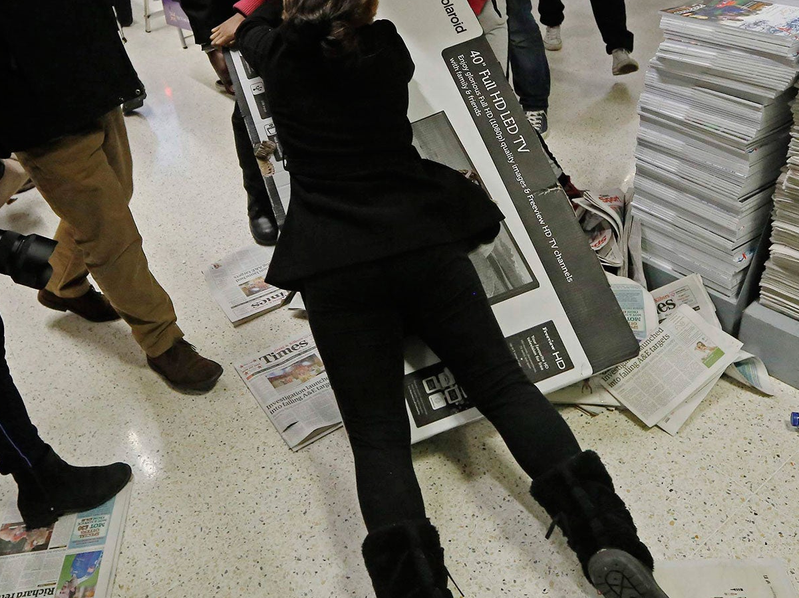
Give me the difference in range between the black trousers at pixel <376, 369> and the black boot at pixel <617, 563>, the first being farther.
About 0.25 metres
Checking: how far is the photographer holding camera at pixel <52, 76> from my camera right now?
About 1.82 metres
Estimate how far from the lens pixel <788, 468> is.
About 1.73 metres
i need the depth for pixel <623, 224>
About 2.24 metres
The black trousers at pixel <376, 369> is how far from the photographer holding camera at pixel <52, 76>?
About 0.91 metres
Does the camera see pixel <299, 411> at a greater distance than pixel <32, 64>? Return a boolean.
True
